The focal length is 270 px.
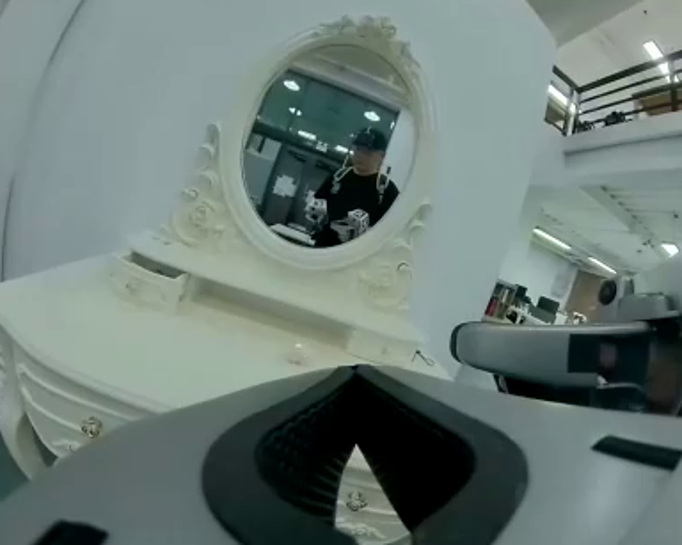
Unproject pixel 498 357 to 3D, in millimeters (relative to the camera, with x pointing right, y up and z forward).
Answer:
(80, -46, 125)

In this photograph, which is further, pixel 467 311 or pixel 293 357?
pixel 467 311

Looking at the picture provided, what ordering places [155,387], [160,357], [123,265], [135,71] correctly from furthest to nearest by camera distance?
[135,71] > [123,265] > [160,357] > [155,387]

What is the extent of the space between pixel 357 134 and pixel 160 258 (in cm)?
57.7

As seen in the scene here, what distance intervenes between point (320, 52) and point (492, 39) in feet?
1.88

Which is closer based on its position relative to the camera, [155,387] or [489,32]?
[155,387]

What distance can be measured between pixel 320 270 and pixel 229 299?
0.24 metres

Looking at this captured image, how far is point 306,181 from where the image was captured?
26.80 inches

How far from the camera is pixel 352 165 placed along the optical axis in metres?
0.68

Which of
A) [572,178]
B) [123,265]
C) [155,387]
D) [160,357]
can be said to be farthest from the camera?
[572,178]

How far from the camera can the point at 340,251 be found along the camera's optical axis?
2.284 feet

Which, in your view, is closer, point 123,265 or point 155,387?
point 155,387

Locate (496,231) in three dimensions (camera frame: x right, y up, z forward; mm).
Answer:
(495, 122, 774)

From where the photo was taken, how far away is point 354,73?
2.016ft

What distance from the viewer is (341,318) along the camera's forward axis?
613mm

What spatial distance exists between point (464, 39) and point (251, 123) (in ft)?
2.26

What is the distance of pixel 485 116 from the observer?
2.184 ft

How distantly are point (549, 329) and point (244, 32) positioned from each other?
866mm

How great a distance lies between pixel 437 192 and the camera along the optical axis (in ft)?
2.27

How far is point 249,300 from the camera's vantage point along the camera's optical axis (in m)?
0.68

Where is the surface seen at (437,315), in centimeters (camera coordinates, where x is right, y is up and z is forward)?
(29.4, -13.4, 79.2)

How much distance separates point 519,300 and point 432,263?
15.196ft

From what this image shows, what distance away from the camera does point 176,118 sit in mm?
576
